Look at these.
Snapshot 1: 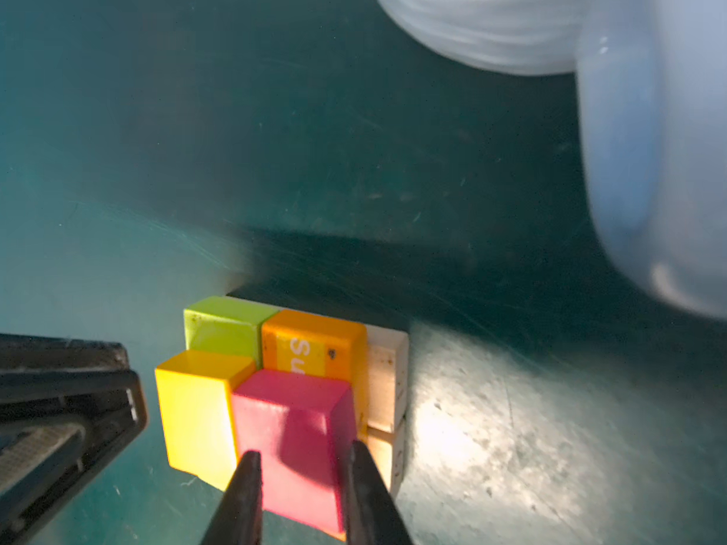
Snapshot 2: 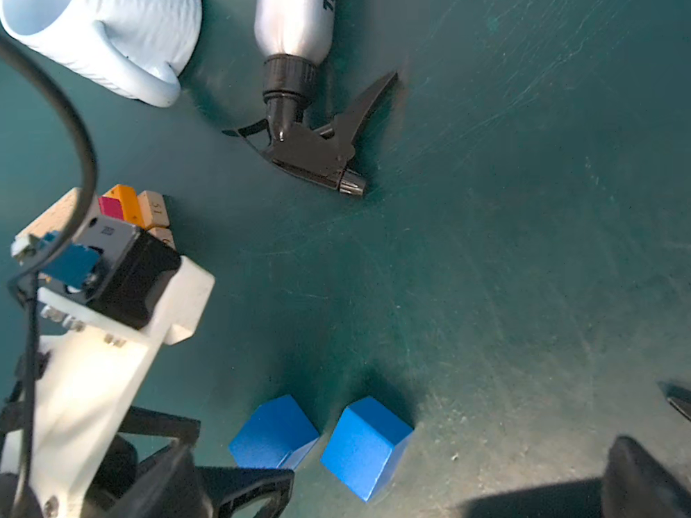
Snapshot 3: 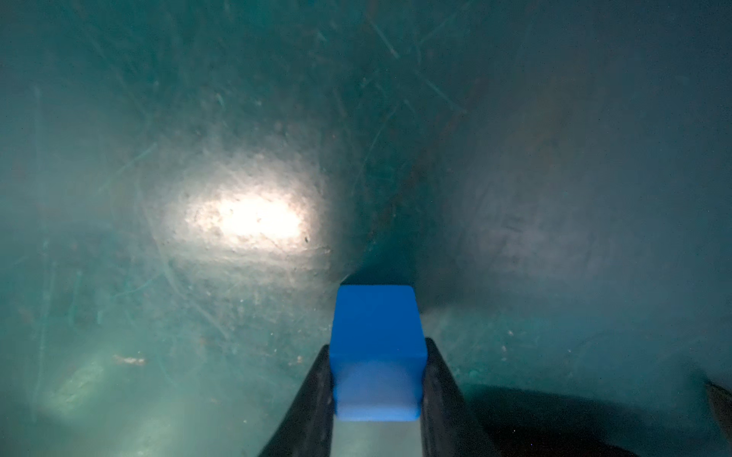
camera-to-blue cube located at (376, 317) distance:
8.7 centimeters
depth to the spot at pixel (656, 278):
10.2 centimeters
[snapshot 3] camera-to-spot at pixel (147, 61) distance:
7.3 centimeters
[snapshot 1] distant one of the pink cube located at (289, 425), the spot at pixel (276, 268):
the spot at pixel (276, 268)
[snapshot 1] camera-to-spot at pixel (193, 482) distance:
18.5 centimeters
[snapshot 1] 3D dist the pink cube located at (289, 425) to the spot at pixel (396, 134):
8.0 centimeters
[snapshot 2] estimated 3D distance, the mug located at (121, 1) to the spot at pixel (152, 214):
12.8 centimeters
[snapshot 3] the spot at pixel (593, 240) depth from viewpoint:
9.5 centimeters
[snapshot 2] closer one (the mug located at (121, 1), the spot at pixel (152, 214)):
the mug located at (121, 1)
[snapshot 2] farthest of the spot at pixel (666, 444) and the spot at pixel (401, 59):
the spot at pixel (401, 59)
